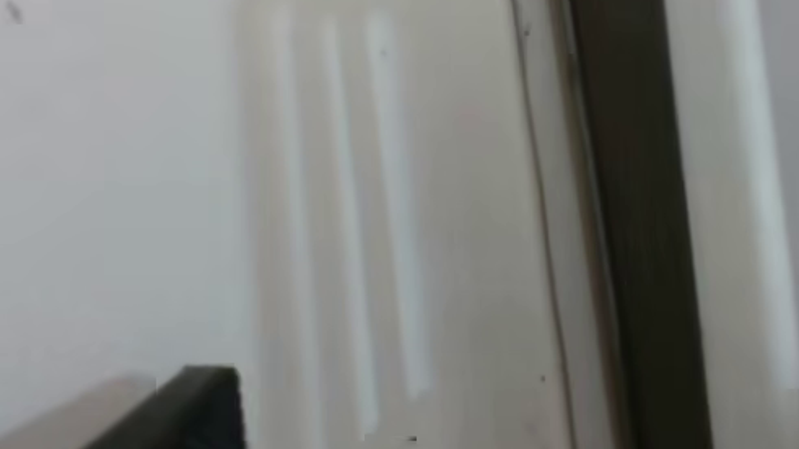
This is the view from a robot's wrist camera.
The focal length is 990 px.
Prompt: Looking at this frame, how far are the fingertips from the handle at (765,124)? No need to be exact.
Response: 0.04 metres

